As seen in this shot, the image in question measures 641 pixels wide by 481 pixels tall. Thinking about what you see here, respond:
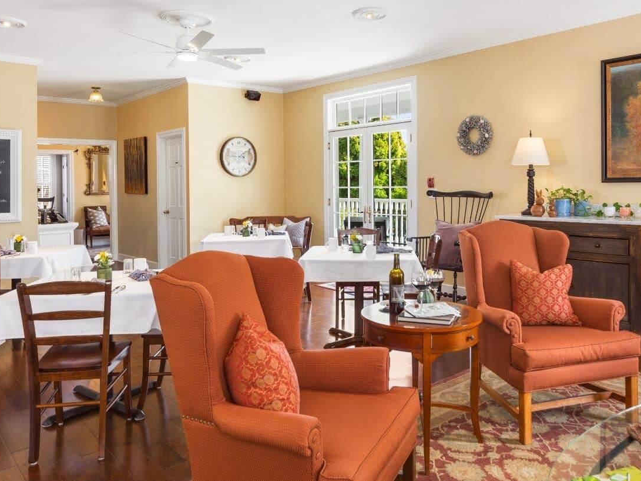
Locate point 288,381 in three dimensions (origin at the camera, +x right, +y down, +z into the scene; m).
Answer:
(-0.11, 0.48, 1.95)

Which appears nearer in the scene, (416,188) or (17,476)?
(17,476)

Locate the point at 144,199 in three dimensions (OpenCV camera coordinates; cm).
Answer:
(-277, -64, 920)

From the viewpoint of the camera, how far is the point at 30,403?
2.74 m

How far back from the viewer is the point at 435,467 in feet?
8.36

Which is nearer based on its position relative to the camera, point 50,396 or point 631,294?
point 50,396

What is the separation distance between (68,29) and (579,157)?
4.90m

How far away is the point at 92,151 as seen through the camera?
13.2m

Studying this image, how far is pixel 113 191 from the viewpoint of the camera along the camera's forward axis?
9991 millimetres

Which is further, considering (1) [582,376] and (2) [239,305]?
(1) [582,376]

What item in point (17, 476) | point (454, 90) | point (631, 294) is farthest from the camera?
point (454, 90)

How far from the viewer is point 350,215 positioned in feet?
25.6

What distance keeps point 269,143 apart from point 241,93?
0.83 meters

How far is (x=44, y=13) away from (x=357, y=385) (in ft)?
14.7

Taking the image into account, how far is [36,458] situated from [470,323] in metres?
2.09

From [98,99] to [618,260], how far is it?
688 centimetres

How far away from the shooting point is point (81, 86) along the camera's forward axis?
842 centimetres

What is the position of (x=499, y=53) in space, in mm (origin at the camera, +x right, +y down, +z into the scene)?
(1824, -1909, 5844)

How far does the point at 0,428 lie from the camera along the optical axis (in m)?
3.09

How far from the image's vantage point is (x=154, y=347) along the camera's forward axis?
491 cm

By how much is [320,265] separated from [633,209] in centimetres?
279

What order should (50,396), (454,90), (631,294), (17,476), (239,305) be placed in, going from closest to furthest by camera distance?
(239,305), (17,476), (50,396), (631,294), (454,90)

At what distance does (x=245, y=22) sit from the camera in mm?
5250
